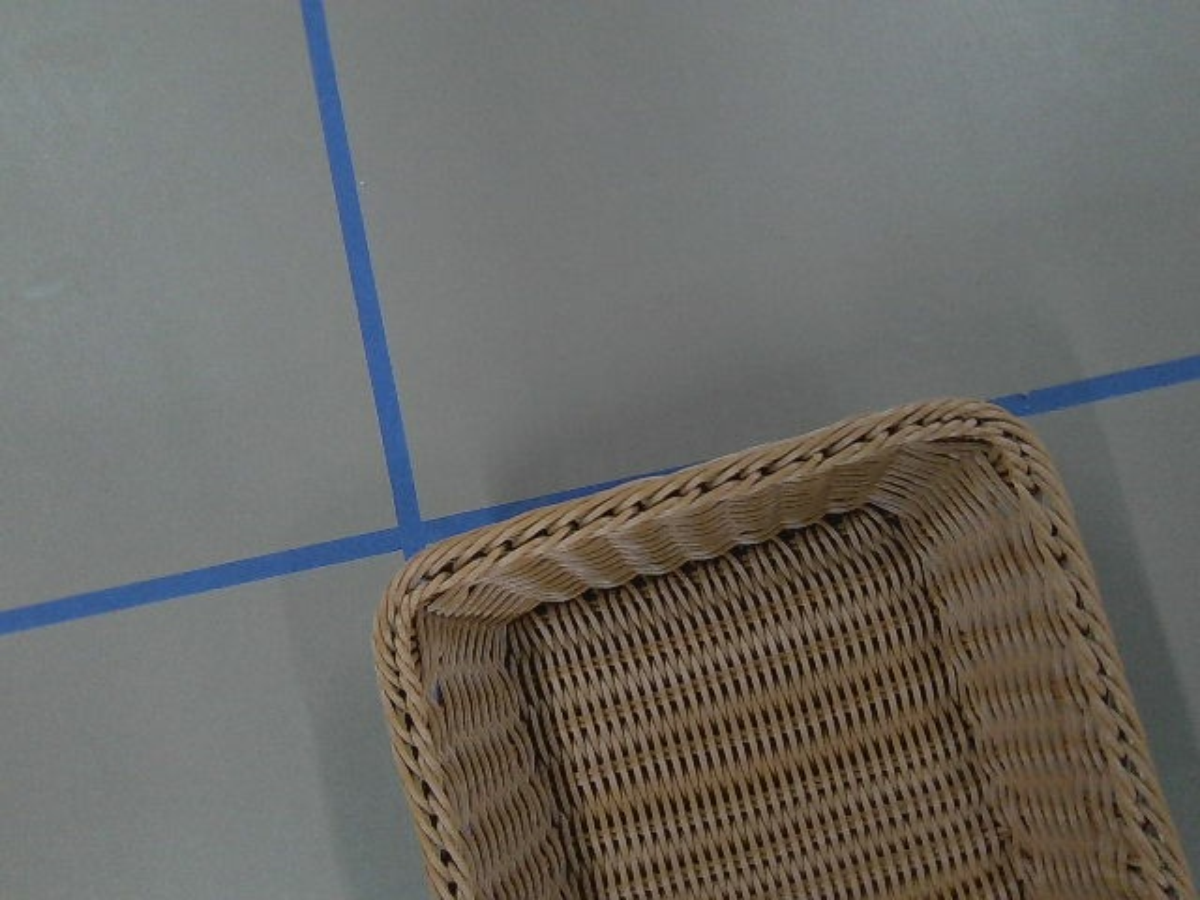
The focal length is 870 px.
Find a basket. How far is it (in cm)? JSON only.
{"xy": [807, 666], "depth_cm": 35.0}
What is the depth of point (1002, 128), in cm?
38.7
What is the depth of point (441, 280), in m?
0.39
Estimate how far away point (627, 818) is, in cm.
35.0
